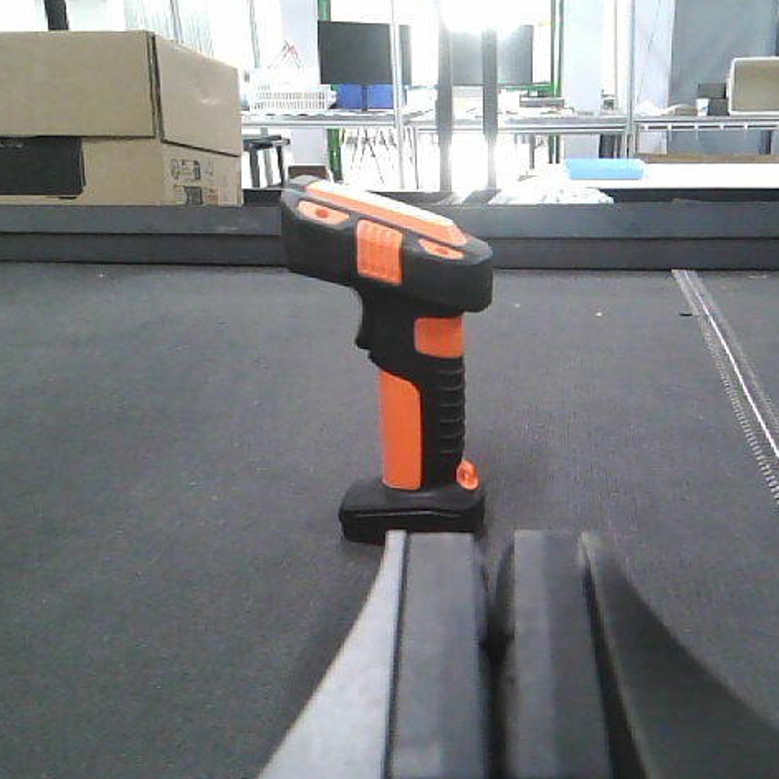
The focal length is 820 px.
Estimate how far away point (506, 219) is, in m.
1.039
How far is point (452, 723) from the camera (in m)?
0.080
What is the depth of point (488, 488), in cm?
50.0
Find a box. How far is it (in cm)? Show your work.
Position in the image: (75, 116)
Endpoints: (102, 32), (102, 202)
Span in the image = 202 − 32 = 170 px
True span ≈ 21.6 cm
Depth = focal length × true span / span in the image = 820 × 21.6 / 170 = 104.2 cm
